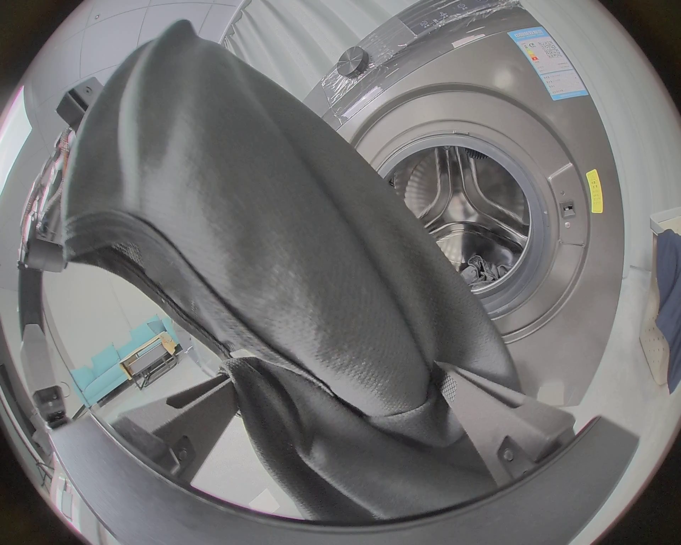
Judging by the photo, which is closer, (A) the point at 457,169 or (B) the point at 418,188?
(A) the point at 457,169

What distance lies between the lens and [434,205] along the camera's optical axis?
50.5cm

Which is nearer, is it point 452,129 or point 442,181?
point 452,129

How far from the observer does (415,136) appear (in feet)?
0.76

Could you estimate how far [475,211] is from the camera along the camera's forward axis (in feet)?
1.44

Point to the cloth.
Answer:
(298, 285)

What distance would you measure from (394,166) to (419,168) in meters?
0.29

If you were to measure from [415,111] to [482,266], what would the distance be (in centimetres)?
40.2

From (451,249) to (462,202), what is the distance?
168 mm

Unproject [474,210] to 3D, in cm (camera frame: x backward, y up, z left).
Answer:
(-43.8, 17.4, -37.7)

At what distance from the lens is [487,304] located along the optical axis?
0.874 feet

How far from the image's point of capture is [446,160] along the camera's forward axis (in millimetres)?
427

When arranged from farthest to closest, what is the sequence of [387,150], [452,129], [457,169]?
[457,169] > [387,150] > [452,129]

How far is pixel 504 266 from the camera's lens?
1.200ft

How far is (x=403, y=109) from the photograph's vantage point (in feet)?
0.71

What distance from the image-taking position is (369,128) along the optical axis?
263mm

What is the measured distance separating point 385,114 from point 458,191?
33.0 cm

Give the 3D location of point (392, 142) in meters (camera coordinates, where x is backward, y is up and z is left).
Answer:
(-0.258, 0.211, -0.083)
